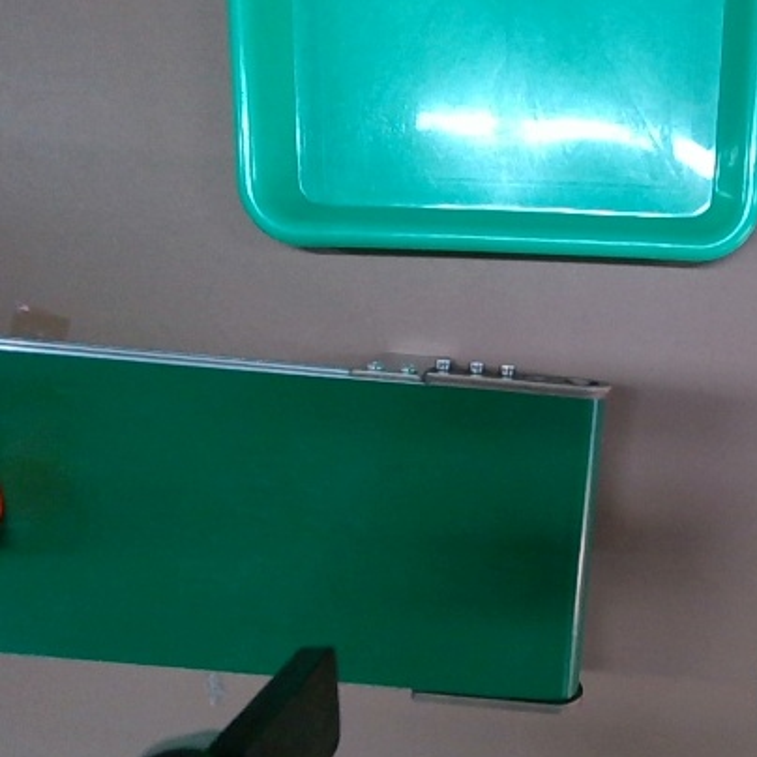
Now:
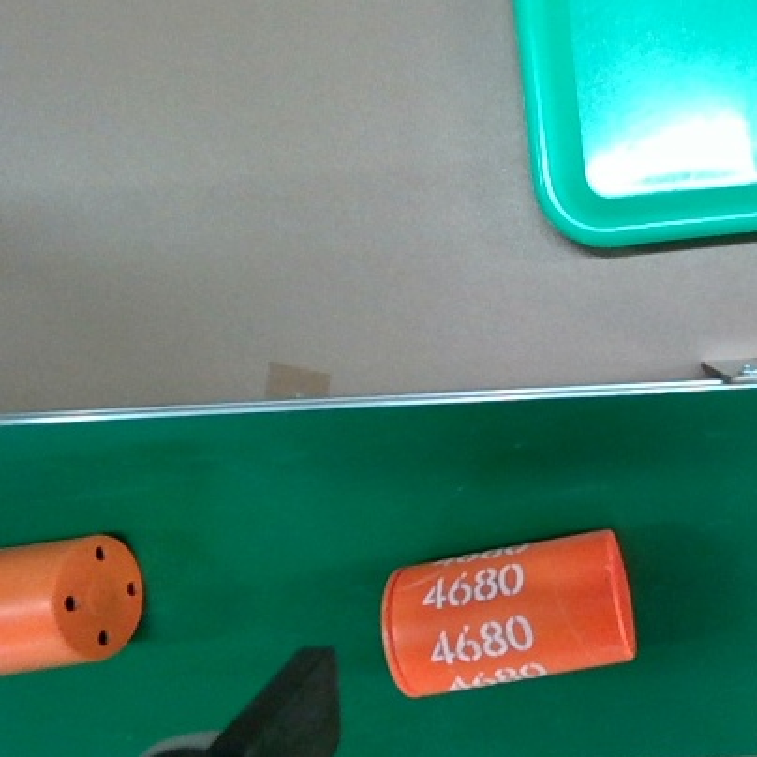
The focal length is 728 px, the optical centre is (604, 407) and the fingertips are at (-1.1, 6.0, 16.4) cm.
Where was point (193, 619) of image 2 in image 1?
out of view
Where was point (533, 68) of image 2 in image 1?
[241, 88]
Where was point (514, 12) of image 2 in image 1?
[229, 36]
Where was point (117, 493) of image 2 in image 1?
out of view
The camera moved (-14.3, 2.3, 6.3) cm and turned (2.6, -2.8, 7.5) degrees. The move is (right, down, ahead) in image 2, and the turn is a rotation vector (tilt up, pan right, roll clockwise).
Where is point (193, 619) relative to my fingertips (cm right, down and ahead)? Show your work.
Same point in image 1: out of view, so can't triangulate
Depth by eye ≈ 28.0 cm
Right of the camera ≈ -16.0 cm
Down from the camera ≈ 8.2 cm
From the fingertips = (right, down, depth) − fingertips = (-16.0, 8.2, 28.0) − (-1.1, 6.0, 16.4) = (-14.9, 2.2, 11.6) cm
Would closing now pinch that exact spot? no
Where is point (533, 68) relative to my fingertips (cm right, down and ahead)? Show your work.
Same point in image 1: (241, 88)
Lens distortion: small
With the camera's turn undone = (241, 88) rotated by (-2.6, 2.8, -7.5) degrees = (255, 179)
Shift in x = 255 − 533 = -278 px
Pixels from centre = 255 − 604 = -349 px
Depth = (focal length × move right − pixels from centre × move ahead) ÷ shift = (728 × (-14.3) − (-349) × 6.3) ÷ (-278) = (-10410.4 − (-2198.7)) ÷ (-278) = -8211.7 ÷ (-278) = 29.5 cm
Right of the camera ≈ -2.9 cm
Down from the camera ≈ -13.9 cm
From the fingertips = (right, down, depth) − fingertips = (-2.9, -13.9, 29.5) − (-1.1, 6.0, 16.4) = (-1.8, -19.9, 13.1) cm
Would closing now pinch that exact spot? no
